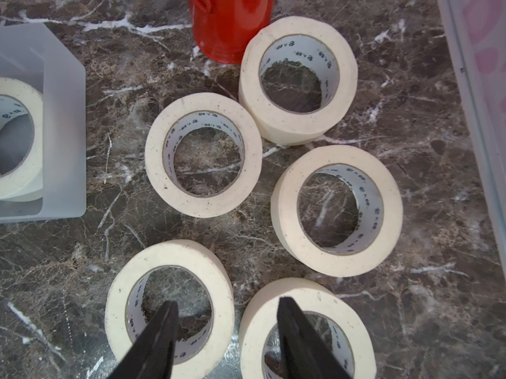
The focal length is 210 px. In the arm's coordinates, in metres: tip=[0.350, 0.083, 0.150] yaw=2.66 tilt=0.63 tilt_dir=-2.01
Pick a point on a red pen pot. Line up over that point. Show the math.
Red pen pot: at (227, 21)
Spot straight below the gripper: (228, 264)
Offset right in the image ≈ -0.001 m
Offset up in the image ≈ 0.213 m
Image right, in the arm's axes = (cos(yaw), sin(yaw)) = (cos(2.66), sin(2.66)) = (-0.886, 0.463)
Image up, in the arm's axes = (-sin(yaw), cos(yaw)) = (-0.463, -0.886)
Move = offset right × image right + offset up × image up = -0.001 × (-0.886, 0.463) + 0.213 × (-0.463, -0.886) = (-0.098, -0.189) m
New position = tip + move = (0.350, 0.083) + (-0.098, -0.189) = (0.252, -0.106) m
Distance to move = √((-0.098)² + (-0.189)²) = 0.213 m
Already lined up (within 0.02 m)? 0.213 ≥ 0.02, so no
